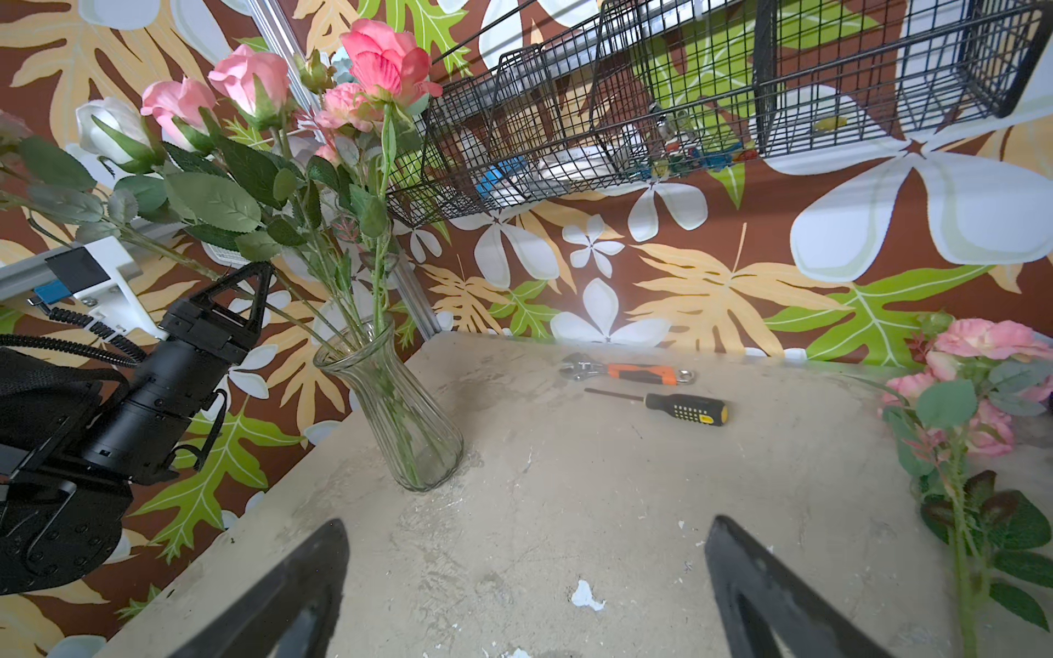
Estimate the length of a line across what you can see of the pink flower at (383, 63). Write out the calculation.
Real size: about 6.0 cm
Endpoints: (354, 75), (421, 48)
Size in the image = sqrt((421 - 354)^2 + (75 - 48)^2) = 72 px
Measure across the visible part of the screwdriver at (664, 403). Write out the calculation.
Real size: about 19.3 cm
Endpoints: (584, 389), (727, 414)
Size in the image = sqrt((727 - 584)^2 + (414 - 389)^2) = 145 px
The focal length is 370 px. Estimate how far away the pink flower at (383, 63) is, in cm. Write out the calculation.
Distance from the camera = focal length * real size / size in the image = 370 * 6.0 / 72 = 30.8 cm
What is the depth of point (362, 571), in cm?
43.8
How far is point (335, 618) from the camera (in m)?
0.091
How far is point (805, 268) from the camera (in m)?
0.426
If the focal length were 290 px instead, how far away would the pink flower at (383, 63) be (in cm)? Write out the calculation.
Distance from the camera = focal length * real size / size in the image = 290 * 6.0 / 72 = 24.2 cm
